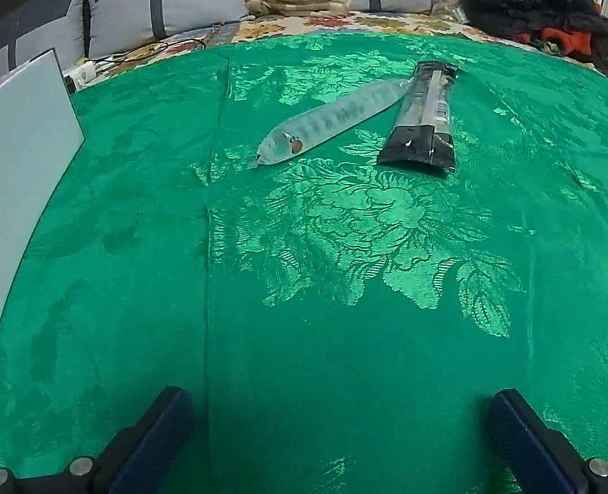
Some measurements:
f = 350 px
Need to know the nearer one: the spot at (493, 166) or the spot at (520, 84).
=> the spot at (493, 166)
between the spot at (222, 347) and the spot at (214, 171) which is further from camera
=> the spot at (214, 171)
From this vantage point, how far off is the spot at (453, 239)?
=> 15.2 cm
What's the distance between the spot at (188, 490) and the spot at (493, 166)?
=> 22.9 cm
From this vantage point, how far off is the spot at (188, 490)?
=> 8.8 cm
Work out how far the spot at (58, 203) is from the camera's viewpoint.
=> 20.7 cm
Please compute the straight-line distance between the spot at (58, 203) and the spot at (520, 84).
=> 45.9 cm
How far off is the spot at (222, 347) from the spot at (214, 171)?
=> 11.7 cm
